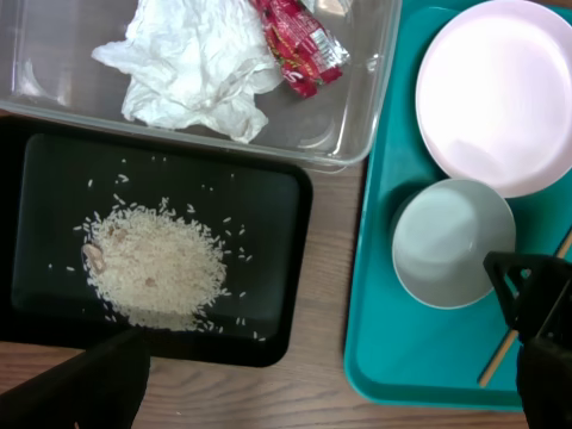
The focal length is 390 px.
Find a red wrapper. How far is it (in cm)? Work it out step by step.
Position in the image: (311, 54)
Edge pixels: (274, 54), (317, 21)
Size in the image = sqrt((317 - 274)**2 + (54 - 21)**2) = 54 px
Physical size ~ 5.0 cm
Depth = focal length * physical size / size in the image = 390 * 5.0 / 54 = 36.1 cm
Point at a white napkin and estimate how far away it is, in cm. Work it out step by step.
Position in the image: (194, 55)
Edge pixels: (104, 46), (281, 78)
Size in the image = sqrt((281 - 104)**2 + (78 - 46)**2) = 180 px
Physical size ~ 15.4 cm
Depth = focal length * physical size / size in the image = 390 * 15.4 / 180 = 33.4 cm
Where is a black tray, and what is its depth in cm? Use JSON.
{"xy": [32, 303], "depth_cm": 36.0}
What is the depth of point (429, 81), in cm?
37.1
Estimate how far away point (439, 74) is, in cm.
37.3
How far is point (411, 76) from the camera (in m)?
0.380
